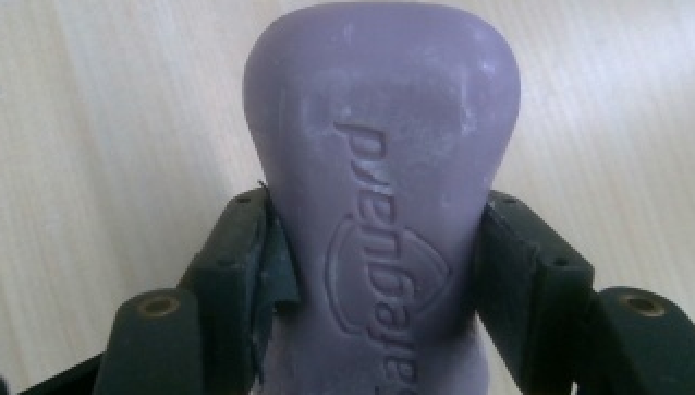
Q1. What is the distance between the camera and the surface at (395, 343)? (Unit: cm) Format: JSON
A1. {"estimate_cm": 7.8}

Q2. Tell me the distance from the viewpoint to the surface at (615, 99). (Unit: cm) Format: JSON
A2. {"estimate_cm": 29.4}

Q3. Which is nearest the camera out of the surface at (641, 319) and the surface at (223, 79)? Format: JSON
A3. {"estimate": "surface at (641, 319)"}

